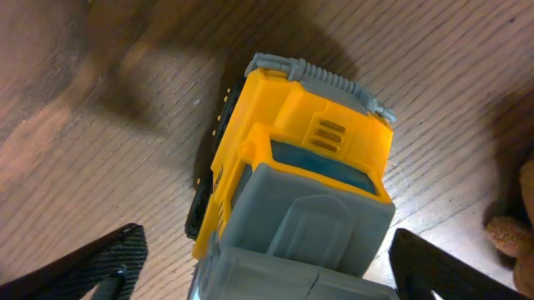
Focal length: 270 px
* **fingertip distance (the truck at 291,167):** 4 centimetres
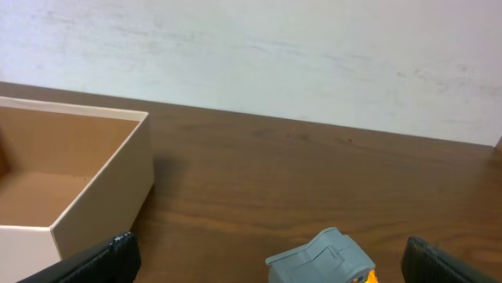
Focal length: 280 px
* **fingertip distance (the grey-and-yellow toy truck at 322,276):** 14 centimetres
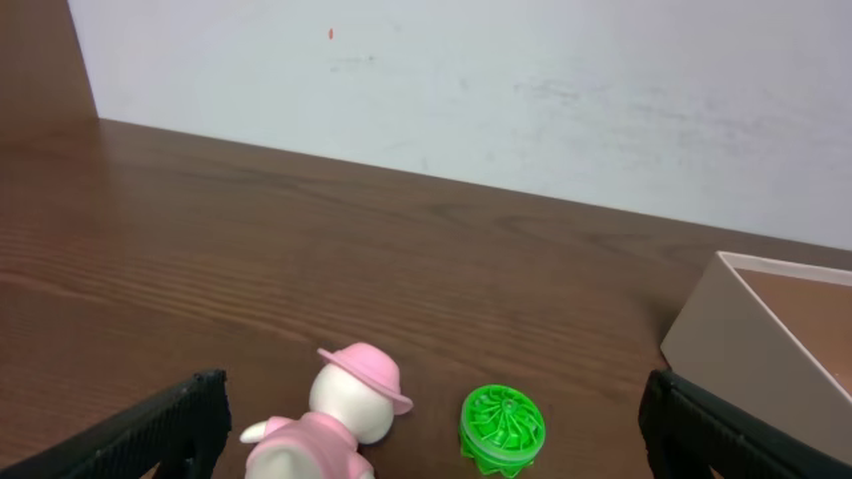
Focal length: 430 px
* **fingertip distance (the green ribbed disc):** 18 centimetres
